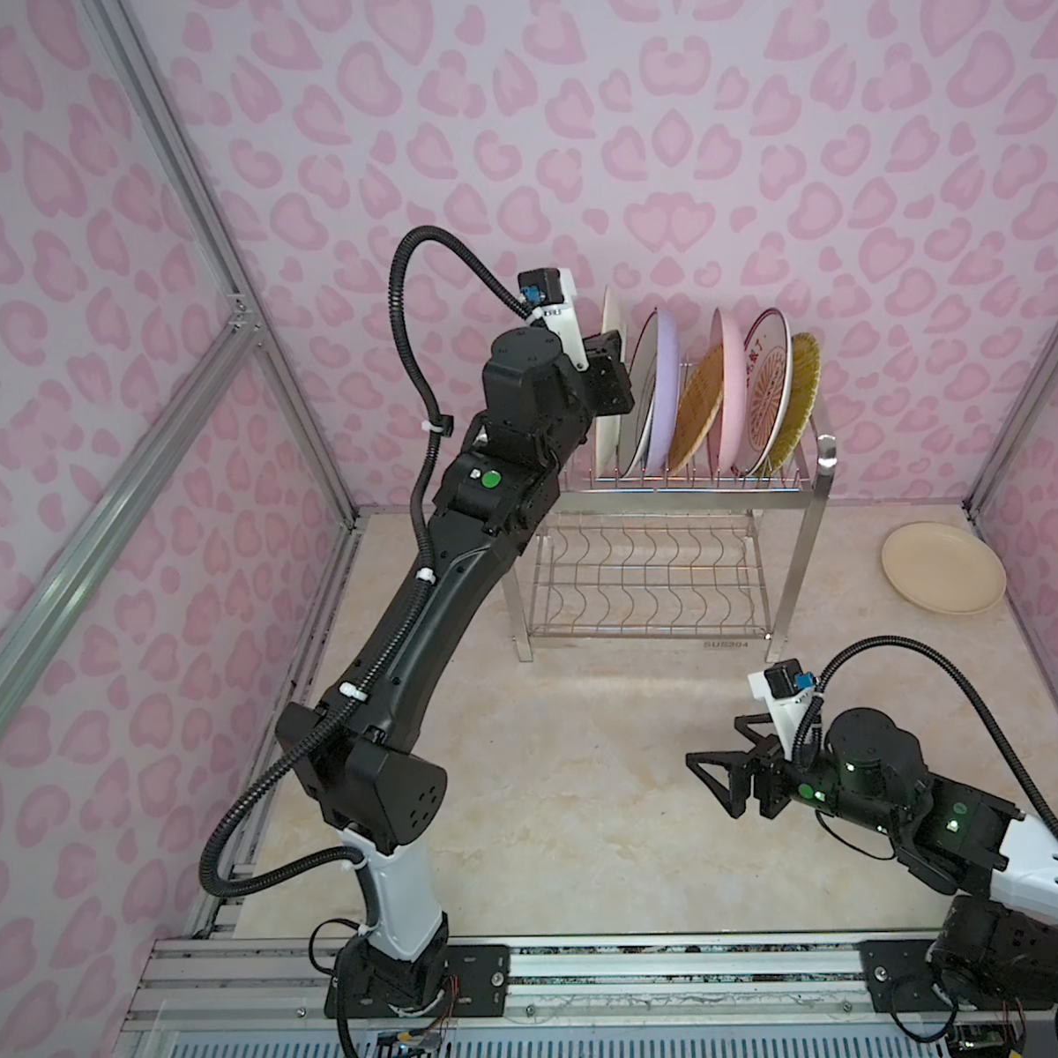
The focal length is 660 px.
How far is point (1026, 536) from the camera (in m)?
1.140
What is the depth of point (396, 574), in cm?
114.3
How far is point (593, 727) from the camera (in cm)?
95.3
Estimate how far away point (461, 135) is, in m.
0.805
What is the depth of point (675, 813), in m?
0.873
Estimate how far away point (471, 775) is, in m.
0.918
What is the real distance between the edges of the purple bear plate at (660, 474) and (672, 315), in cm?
17.3
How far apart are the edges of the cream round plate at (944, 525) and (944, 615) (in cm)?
19.5
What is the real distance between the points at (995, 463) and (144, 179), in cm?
131.0
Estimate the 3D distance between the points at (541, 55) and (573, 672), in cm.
79.0
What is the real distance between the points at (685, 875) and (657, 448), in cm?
52.9
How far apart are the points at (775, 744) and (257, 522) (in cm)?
82.7
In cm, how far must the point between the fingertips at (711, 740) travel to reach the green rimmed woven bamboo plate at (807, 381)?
41.1
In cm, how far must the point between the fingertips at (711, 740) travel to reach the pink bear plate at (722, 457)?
31.7
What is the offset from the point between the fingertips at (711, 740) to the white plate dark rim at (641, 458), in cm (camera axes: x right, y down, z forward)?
-7.7, -31.5, 0.6
